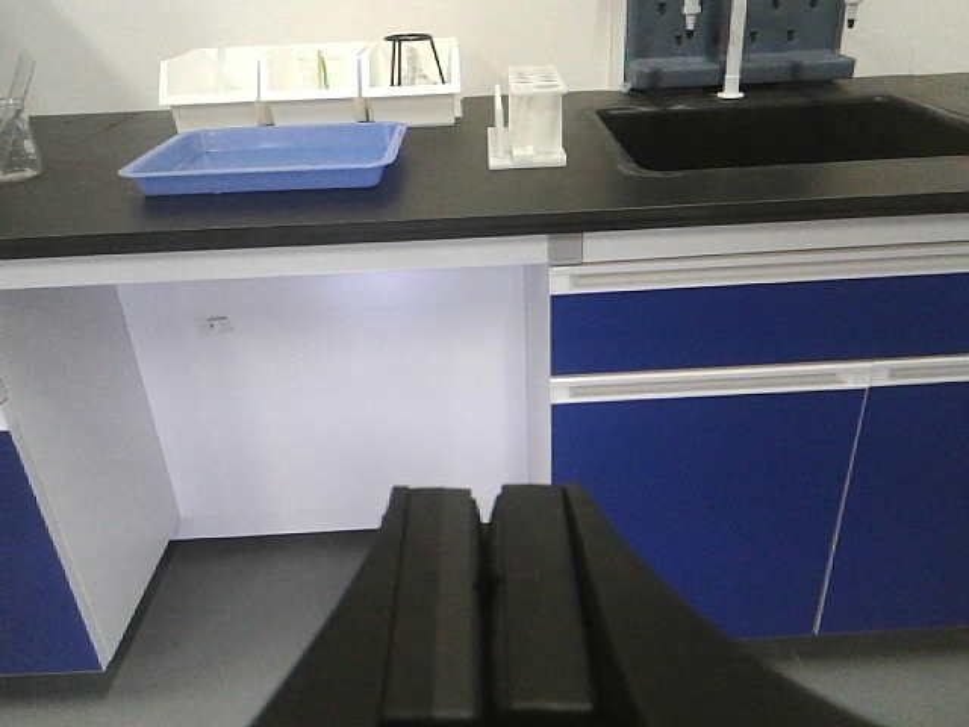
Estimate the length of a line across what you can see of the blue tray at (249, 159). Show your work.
Real size ≈ 33.0 cm
Edge pixels: (129, 164), (396, 153)
Apparent size = √((396 - 129)² + (164 - 153)²) = 267 px
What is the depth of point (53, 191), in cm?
94.9
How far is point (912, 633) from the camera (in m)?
1.178
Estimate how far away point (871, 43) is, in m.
1.449
